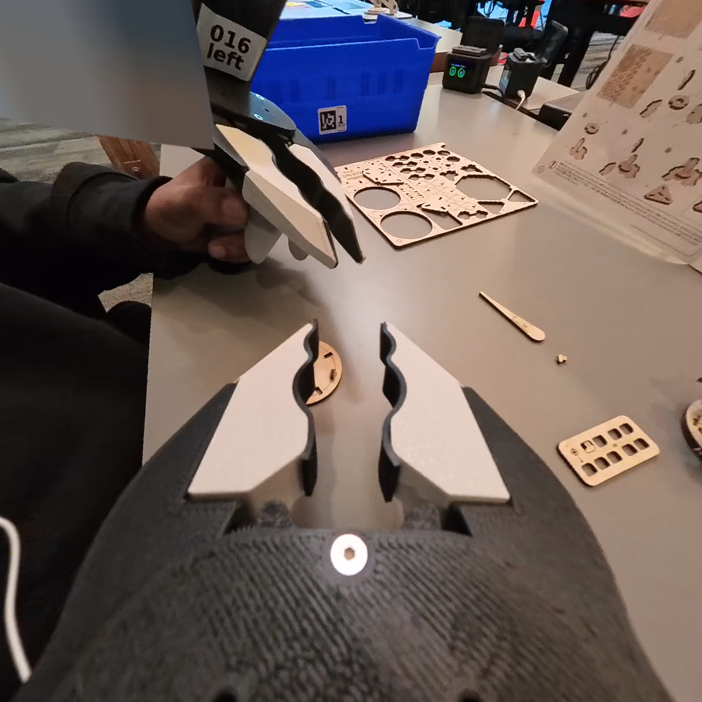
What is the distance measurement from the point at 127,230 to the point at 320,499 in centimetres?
24.5

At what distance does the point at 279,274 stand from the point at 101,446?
0.18 meters

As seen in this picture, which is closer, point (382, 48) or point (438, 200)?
point (438, 200)

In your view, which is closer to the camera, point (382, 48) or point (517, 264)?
point (517, 264)

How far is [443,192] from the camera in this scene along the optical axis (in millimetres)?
342

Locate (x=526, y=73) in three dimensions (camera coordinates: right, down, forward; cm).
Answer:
(30.8, -48.6, 51.6)

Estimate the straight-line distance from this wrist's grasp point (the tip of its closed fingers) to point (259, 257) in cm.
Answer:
8.5

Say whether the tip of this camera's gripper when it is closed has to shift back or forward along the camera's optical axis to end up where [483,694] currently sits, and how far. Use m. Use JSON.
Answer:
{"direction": "back", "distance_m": 0.116}

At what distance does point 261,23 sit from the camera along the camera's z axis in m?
0.18

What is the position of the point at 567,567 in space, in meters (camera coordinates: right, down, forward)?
(0.038, 0.038, 0.052)

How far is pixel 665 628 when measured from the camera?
0.418ft

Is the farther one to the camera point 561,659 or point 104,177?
point 104,177

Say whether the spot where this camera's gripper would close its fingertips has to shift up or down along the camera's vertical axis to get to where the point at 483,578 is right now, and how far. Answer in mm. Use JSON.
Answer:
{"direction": "down", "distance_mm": 51}

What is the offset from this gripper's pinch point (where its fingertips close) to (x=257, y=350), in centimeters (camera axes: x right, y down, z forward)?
(-6.8, 1.4, 6.3)

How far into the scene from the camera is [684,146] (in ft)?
0.83

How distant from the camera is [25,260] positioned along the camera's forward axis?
24.9cm

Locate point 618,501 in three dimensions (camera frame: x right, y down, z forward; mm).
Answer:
(142, 80, 156)

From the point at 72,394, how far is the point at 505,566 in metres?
0.23

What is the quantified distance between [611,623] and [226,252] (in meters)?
0.26

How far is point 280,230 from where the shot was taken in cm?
16.0

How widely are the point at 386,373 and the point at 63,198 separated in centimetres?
29.9

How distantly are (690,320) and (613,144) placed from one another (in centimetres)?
18.6

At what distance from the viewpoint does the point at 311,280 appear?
260 millimetres

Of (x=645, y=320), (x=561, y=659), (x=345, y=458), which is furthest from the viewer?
(x=645, y=320)

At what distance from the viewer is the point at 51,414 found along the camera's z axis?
162mm

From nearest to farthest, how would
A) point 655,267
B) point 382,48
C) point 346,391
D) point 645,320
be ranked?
point 346,391 → point 645,320 → point 655,267 → point 382,48

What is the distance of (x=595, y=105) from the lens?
0.29m
